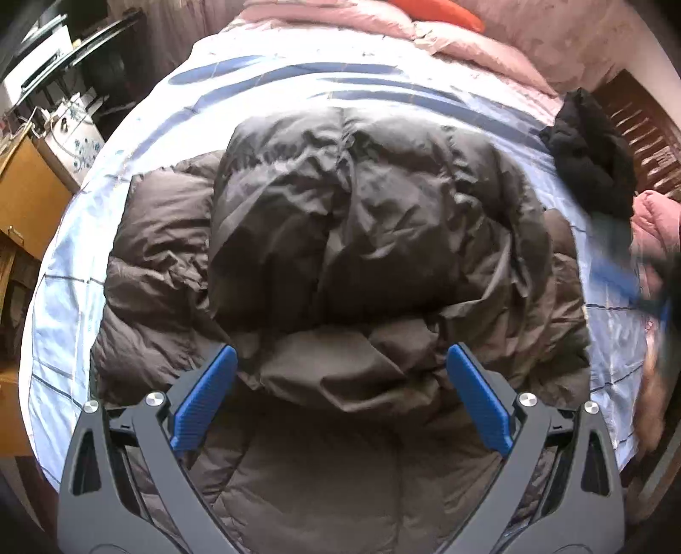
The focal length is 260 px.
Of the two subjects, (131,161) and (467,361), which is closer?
(467,361)

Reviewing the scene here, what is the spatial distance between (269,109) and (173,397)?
0.444 metres

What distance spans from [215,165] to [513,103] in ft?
2.765

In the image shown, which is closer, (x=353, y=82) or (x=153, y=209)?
(x=153, y=209)

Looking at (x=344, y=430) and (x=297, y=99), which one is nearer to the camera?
(x=344, y=430)

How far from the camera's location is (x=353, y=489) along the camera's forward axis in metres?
0.173

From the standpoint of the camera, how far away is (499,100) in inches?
20.91

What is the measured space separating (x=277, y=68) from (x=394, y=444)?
658 millimetres

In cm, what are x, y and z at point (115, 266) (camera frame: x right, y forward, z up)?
(-21.6, 18.5, 0.5)

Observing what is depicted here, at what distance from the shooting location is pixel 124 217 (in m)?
0.195

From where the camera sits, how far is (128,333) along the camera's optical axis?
0.565 ft

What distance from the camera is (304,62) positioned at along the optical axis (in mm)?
450

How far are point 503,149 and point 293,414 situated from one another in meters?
0.585

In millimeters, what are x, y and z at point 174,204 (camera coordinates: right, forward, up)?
(-148, 198, 61)

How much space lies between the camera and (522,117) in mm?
501

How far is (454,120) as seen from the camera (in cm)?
43.0

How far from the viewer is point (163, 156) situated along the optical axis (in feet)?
1.024
